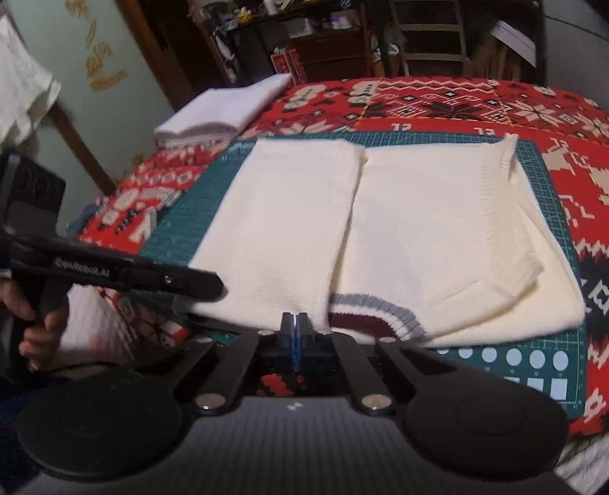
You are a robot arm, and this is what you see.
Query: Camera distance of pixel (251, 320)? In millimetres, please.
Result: around 186 millimetres
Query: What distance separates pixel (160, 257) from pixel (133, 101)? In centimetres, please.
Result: around 166.8 centimetres
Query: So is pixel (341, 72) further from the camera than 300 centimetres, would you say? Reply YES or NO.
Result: NO
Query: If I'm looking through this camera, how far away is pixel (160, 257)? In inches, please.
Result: around 11.8 inches
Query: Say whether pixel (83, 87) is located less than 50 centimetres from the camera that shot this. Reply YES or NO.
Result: NO
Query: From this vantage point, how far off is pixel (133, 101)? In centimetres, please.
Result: around 138.3 centimetres
